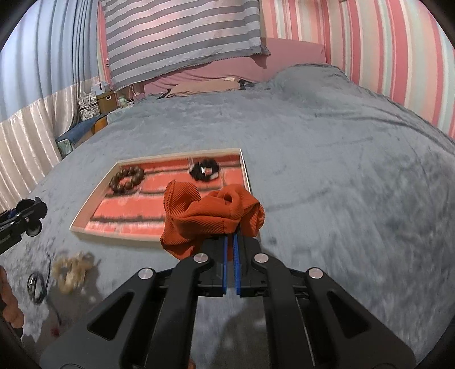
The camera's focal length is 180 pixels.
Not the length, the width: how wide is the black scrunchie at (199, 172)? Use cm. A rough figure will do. 6cm
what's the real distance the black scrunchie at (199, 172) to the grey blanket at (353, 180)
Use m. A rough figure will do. 0.33m
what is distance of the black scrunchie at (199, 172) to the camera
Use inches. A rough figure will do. 15in
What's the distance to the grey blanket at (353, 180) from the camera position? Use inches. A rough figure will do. 12in
